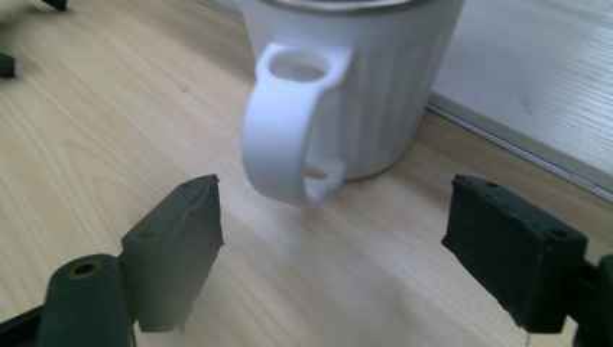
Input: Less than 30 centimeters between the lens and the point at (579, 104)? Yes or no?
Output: yes
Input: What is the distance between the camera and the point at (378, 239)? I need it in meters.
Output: Maybe 0.155 meters.
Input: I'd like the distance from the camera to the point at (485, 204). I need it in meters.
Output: Somewhere near 0.081 meters.
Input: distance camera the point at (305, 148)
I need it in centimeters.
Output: Approximately 8.8 centimeters.
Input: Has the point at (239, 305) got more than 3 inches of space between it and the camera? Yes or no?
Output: yes
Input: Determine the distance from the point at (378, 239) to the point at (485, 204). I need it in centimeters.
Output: They're about 7.8 centimeters apart.
